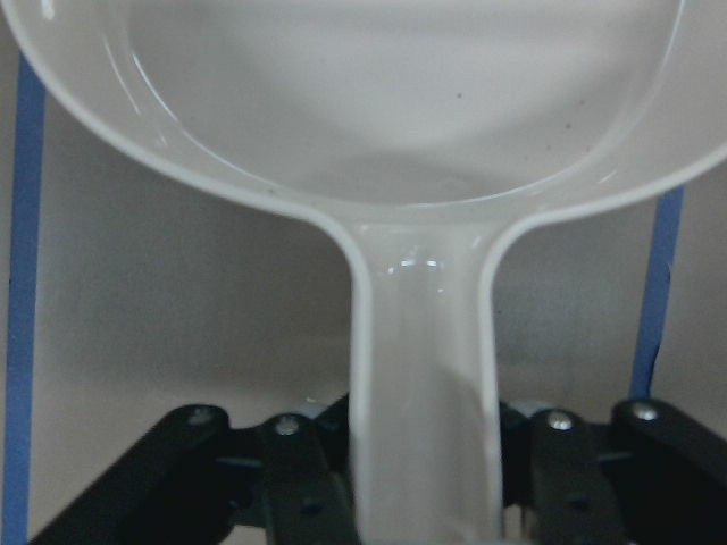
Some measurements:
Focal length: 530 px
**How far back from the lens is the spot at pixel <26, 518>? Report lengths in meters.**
0.189

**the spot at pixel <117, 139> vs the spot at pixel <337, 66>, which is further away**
spot at pixel <337, 66>

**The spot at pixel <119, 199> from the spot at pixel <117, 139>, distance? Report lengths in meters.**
0.065

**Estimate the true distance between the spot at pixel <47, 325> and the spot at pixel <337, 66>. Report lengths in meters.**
0.140

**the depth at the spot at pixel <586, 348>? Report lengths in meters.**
0.202

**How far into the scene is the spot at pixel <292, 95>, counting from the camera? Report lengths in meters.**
0.184

